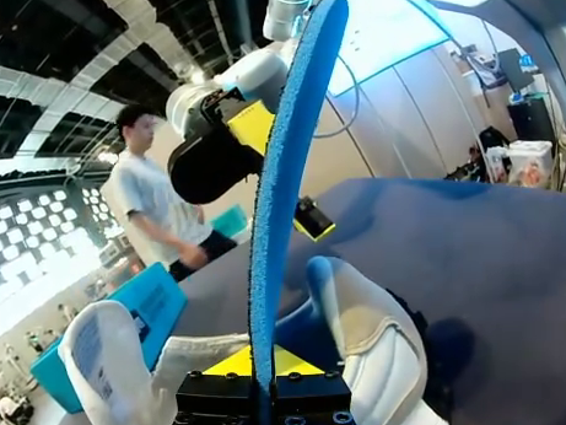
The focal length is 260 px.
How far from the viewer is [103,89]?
13.953ft

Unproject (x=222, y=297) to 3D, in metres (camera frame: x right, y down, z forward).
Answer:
(-0.128, 0.181, 0.523)

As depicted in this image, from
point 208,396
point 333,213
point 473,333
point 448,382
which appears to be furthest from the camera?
point 333,213

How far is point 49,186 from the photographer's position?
515.1cm

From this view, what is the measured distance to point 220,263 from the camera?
33.80 inches

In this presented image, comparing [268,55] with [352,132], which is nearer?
[268,55]

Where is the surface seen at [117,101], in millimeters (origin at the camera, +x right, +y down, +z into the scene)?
(-3751, -2764, 4782)

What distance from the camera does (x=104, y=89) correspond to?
4285 mm

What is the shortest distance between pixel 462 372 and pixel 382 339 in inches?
4.08

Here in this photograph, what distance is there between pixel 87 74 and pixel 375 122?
4959 millimetres

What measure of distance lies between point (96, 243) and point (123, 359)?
7440 millimetres

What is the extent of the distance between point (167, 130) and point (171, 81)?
478.3 cm

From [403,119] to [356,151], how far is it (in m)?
0.599

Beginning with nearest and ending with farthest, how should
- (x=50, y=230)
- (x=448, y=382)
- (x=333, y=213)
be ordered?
(x=448, y=382)
(x=333, y=213)
(x=50, y=230)

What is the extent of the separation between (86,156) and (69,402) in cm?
754.0

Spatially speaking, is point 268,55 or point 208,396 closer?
point 208,396

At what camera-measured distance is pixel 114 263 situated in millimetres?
3575

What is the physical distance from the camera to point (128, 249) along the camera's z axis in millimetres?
3666

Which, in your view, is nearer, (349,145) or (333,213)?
(333,213)

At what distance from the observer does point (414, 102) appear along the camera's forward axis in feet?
6.683

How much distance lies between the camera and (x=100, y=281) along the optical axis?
5414 mm

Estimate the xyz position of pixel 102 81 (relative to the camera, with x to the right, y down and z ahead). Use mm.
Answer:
(-3702, -2977, 4039)

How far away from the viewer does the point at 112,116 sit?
4995mm
